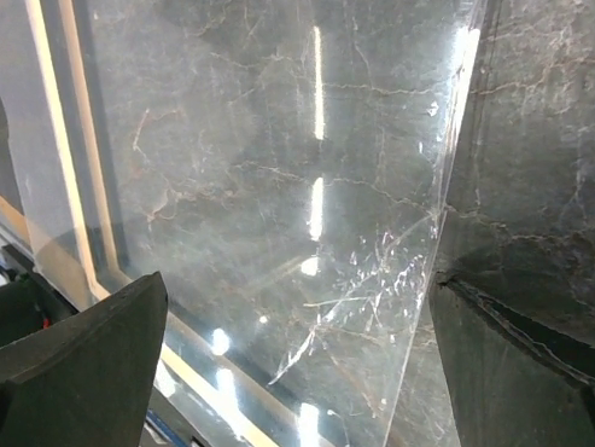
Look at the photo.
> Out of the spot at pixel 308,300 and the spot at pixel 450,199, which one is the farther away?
the spot at pixel 308,300
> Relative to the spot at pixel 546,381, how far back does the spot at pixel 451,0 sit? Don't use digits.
four centimetres
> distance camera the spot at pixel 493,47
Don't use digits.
twelve centimetres
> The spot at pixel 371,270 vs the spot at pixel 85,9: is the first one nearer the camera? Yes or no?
yes
